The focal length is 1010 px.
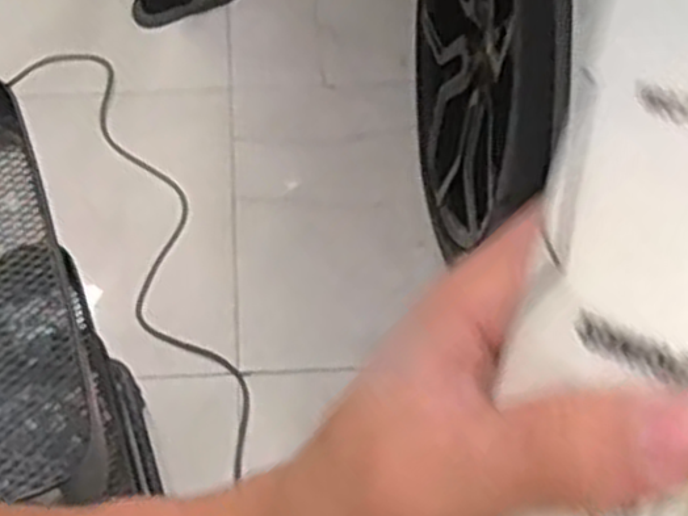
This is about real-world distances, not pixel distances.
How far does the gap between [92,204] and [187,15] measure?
0.519 meters

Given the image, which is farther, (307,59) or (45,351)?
(307,59)

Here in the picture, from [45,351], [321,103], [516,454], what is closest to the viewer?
[516,454]

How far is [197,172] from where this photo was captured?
185.5 centimetres

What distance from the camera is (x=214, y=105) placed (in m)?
1.956

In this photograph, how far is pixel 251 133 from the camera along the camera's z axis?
1.915m

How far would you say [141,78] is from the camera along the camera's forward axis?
198.8 cm

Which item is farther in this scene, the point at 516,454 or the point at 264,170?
the point at 264,170

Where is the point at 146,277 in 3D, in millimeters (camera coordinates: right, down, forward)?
(-346, 34, 1740)

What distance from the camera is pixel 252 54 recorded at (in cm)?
201.4

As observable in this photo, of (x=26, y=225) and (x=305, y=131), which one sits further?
(x=305, y=131)

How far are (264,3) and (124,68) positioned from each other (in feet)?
1.069

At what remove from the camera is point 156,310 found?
5.667 ft

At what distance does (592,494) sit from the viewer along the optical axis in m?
0.196

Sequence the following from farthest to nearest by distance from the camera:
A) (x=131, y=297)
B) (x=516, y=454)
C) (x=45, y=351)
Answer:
(x=131, y=297) → (x=45, y=351) → (x=516, y=454)

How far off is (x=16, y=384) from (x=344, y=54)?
123.0cm

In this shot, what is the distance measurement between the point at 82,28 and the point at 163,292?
26.03 inches

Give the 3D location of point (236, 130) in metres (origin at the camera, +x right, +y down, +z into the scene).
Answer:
(-0.206, -0.245, 1.919)

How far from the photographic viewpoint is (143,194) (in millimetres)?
1805

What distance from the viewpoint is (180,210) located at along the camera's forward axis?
1.803m

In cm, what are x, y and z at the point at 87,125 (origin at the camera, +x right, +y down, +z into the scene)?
(-49.3, -25.5, 189.4)

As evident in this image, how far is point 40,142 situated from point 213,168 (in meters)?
0.326

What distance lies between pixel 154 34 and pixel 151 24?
0.096 ft
